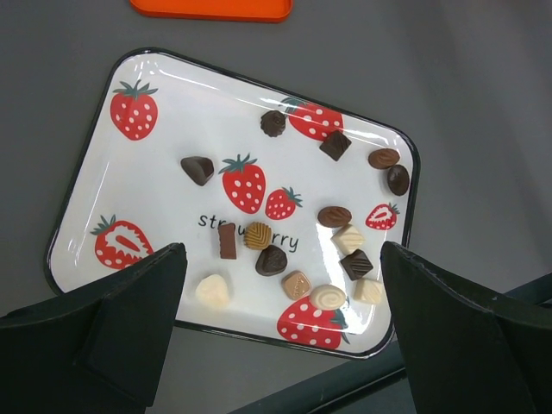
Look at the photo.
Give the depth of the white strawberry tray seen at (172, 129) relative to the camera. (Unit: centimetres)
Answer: 35.1 cm
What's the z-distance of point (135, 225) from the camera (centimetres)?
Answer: 32.9 cm
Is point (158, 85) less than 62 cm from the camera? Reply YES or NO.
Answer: YES
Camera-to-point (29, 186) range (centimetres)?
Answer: 31.5 cm
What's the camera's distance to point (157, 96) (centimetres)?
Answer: 35.1 cm
